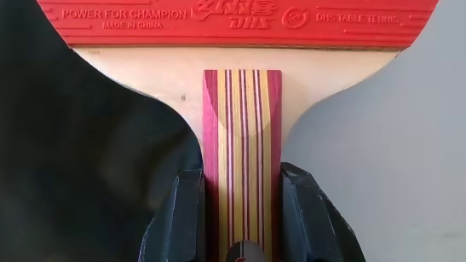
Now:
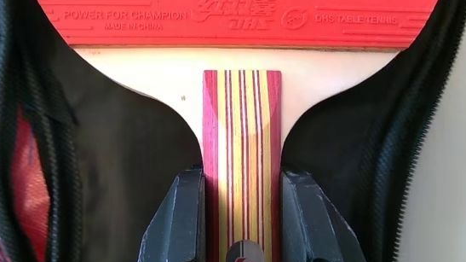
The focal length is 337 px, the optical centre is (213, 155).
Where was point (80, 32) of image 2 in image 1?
moved
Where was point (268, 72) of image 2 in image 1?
moved
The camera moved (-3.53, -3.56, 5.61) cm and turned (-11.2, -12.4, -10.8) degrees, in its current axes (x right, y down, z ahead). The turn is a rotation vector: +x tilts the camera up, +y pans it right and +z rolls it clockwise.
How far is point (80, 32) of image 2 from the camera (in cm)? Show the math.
Match in image 1: it moved, so can't triangulate
Estimated depth: about 9.7 cm
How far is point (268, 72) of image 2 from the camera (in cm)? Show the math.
Match in image 1: it moved, so can't triangulate
Estimated depth: about 9.6 cm
